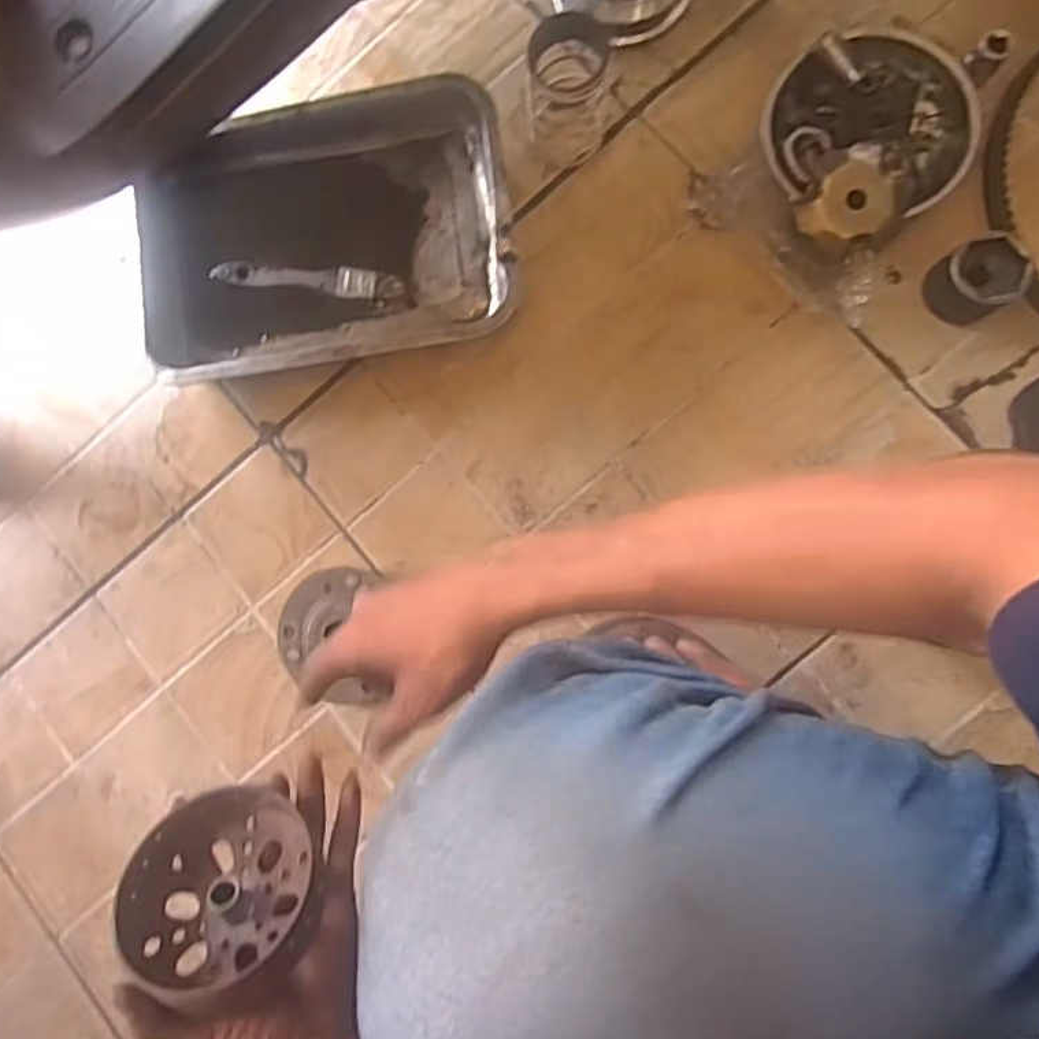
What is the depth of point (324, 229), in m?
0.62
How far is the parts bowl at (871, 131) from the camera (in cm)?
59.5
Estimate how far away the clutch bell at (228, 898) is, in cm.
47.6
